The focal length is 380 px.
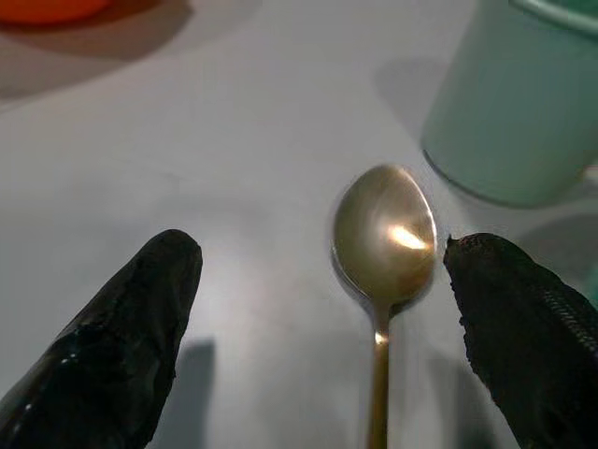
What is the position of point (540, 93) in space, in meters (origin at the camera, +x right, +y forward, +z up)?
(0.084, 0.130, 0.045)

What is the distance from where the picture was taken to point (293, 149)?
0.178m

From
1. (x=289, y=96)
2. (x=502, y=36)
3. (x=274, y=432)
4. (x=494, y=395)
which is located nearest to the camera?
(x=494, y=395)

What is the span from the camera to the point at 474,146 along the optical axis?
0.517ft

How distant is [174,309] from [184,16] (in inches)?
9.11

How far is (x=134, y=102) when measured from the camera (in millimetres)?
187

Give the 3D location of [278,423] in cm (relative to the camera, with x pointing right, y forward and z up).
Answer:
(-0.5, 10.6, -5.6)

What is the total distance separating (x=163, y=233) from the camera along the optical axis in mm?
92

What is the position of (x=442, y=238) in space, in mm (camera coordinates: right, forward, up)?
(59, 154, -6)

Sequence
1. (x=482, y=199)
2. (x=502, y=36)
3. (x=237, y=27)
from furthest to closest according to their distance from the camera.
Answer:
(x=237, y=27) > (x=482, y=199) > (x=502, y=36)

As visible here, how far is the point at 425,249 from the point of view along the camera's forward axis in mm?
140

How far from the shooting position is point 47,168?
154 millimetres

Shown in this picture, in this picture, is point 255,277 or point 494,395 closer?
point 494,395

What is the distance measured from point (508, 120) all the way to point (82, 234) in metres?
0.164

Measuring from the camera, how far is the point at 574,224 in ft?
0.547

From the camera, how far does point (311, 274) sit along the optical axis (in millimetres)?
136

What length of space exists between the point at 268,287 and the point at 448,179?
0.103 metres

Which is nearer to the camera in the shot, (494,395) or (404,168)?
(494,395)

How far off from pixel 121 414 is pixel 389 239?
10.4 centimetres

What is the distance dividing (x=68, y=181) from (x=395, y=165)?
0.456ft

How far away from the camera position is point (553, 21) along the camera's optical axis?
116 millimetres

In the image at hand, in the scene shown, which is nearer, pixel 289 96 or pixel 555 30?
pixel 555 30

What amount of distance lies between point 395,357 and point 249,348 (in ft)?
0.152
